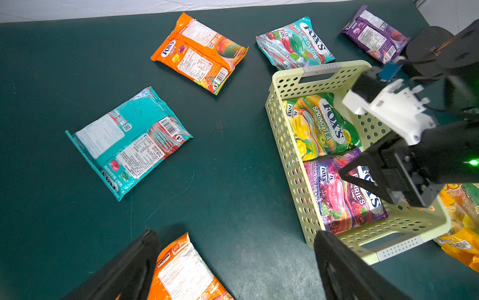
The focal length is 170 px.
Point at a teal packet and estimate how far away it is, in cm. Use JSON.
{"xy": [123, 144], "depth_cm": 28.1}
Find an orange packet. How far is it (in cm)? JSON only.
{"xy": [203, 55], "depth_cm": 35.4}
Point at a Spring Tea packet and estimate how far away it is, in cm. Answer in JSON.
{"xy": [325, 133], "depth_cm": 33.3}
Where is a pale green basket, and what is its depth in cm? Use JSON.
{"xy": [423, 224], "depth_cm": 26.1}
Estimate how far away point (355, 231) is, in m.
0.296
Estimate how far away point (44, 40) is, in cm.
34.2
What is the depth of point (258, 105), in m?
0.357
